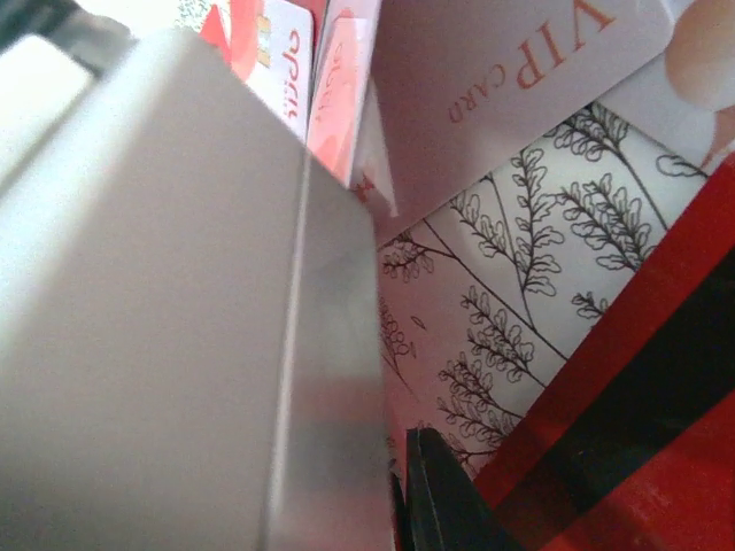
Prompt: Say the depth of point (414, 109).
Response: 9.0 centimeters

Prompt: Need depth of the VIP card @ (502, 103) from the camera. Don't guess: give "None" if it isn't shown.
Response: 7.5 centimeters

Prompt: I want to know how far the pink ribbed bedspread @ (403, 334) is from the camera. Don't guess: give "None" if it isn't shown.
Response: None

